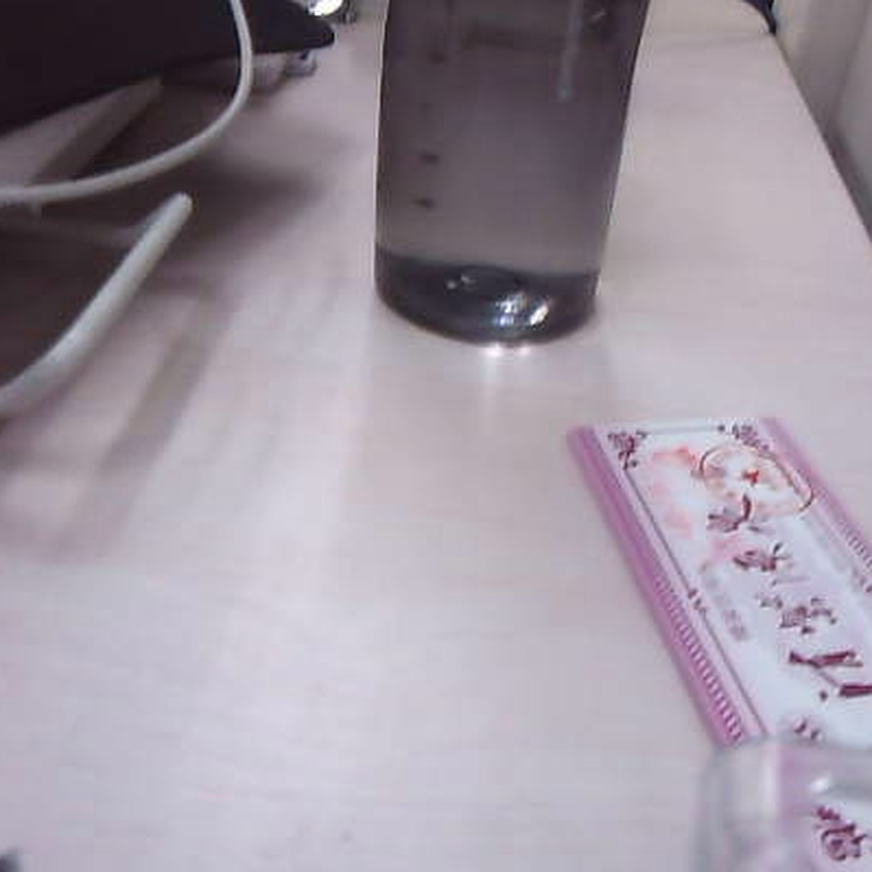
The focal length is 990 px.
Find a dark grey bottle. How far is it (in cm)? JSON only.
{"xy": [505, 73], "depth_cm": 25.3}
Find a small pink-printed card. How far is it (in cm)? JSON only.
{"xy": [792, 630], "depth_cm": 21.2}
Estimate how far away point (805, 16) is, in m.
0.560
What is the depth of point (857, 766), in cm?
18.4
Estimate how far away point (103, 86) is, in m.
0.257
